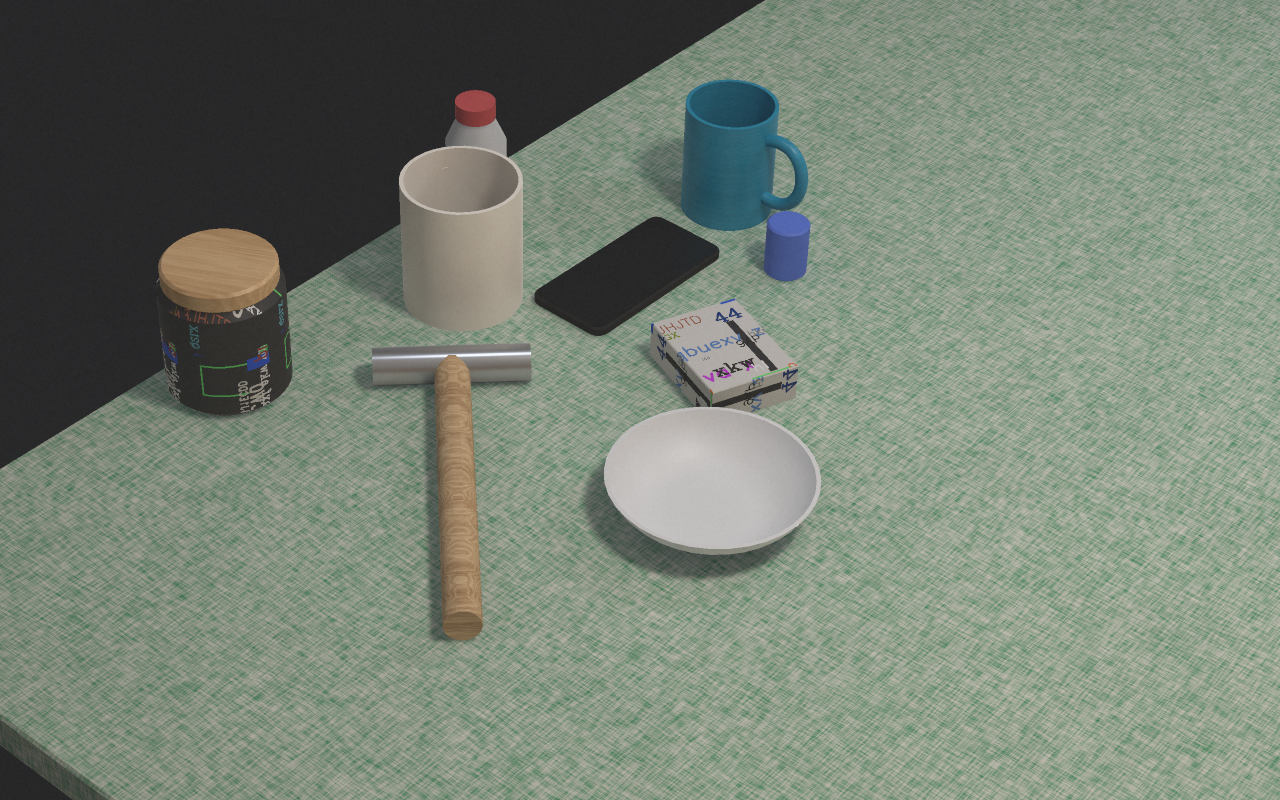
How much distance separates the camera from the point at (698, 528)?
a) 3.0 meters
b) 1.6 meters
b)
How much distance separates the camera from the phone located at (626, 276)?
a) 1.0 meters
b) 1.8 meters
b)
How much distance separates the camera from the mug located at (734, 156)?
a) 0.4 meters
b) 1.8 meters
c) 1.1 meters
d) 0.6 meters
b)
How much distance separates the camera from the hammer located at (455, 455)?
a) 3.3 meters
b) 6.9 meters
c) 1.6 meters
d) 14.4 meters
c)
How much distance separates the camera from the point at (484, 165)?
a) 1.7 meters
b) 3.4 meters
a)
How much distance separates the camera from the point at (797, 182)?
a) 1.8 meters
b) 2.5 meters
a)
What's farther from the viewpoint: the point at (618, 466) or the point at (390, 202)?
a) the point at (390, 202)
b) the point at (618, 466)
a)
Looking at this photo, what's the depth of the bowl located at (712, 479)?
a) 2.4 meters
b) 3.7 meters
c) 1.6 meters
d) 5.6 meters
c)
